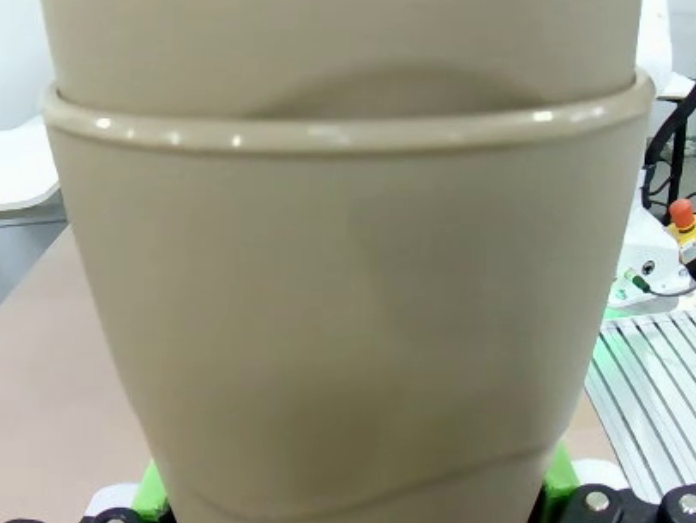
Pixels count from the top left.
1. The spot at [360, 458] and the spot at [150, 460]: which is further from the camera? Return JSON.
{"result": "spot at [150, 460]"}
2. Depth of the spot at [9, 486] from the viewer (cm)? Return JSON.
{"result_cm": 40.8}
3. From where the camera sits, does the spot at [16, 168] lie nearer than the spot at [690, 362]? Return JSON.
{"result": false}
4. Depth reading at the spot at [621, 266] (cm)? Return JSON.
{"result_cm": 81.4}
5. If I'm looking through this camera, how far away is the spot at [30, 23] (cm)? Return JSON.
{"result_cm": 225.4}
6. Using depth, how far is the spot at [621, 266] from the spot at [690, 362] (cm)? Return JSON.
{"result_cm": 17.0}
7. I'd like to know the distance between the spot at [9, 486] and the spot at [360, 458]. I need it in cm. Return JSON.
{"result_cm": 44.9}
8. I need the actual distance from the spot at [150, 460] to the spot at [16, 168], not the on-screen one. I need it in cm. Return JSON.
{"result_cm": 97.2}
